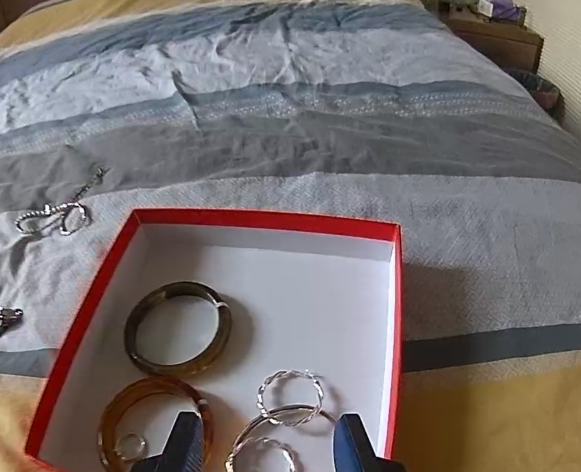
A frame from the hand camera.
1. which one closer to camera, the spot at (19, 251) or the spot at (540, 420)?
The spot at (540, 420)
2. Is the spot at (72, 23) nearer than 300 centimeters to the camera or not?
Yes
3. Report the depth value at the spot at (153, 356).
26.7 centimeters
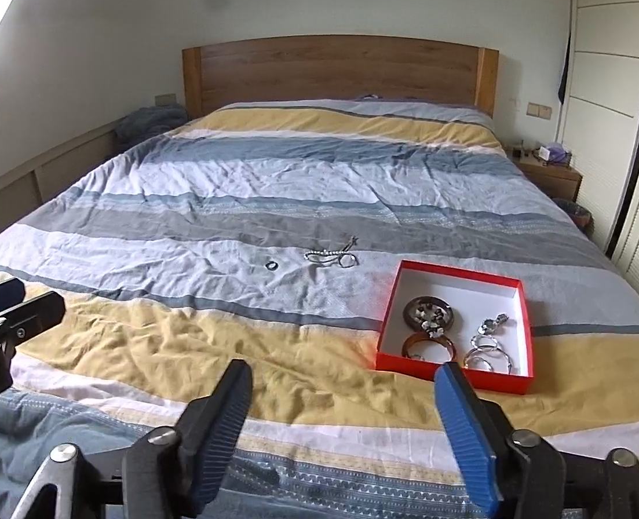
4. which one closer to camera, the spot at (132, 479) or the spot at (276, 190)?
The spot at (132, 479)
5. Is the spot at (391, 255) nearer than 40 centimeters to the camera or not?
No
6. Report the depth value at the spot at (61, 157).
153.7 centimeters
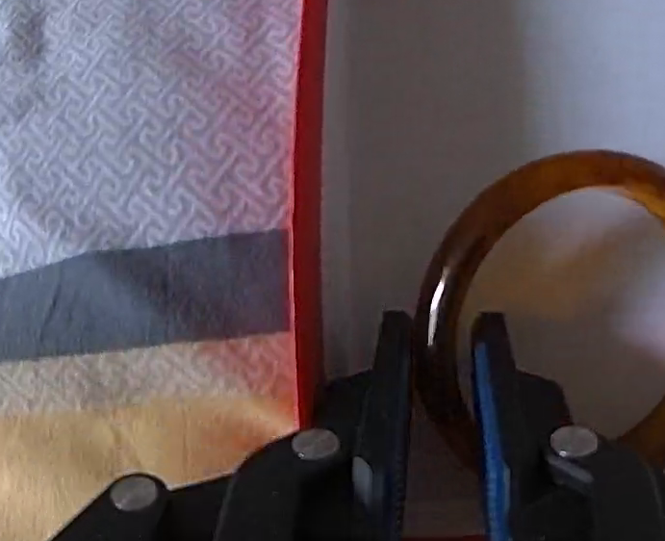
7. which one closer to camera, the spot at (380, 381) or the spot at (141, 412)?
The spot at (380, 381)
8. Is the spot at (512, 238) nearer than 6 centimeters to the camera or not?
No
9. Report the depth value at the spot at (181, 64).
14.9 centimeters
